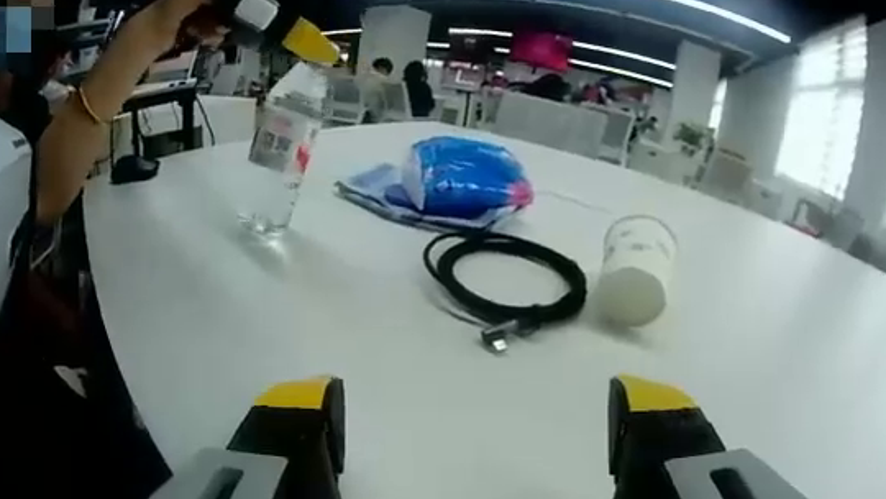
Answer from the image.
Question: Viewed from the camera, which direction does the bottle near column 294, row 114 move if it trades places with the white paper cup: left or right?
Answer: right

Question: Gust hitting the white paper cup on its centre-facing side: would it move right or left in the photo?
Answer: right

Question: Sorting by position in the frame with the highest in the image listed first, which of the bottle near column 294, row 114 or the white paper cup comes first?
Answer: the bottle

